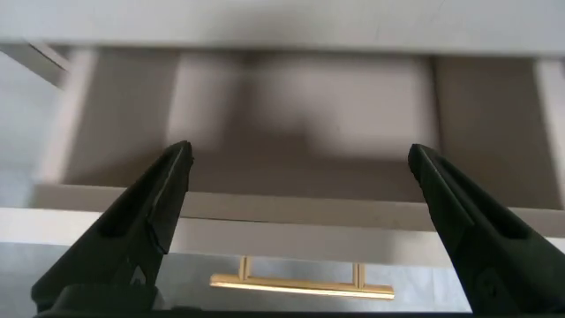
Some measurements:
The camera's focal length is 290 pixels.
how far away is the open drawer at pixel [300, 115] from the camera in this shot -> 32.5 centimeters
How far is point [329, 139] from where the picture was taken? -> 31.7 centimeters
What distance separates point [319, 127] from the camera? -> 32.0 centimeters
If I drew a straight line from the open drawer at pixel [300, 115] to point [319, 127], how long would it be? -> 2.5 centimeters
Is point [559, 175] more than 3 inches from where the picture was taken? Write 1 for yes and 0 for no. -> 1
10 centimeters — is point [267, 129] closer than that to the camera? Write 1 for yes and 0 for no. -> 0
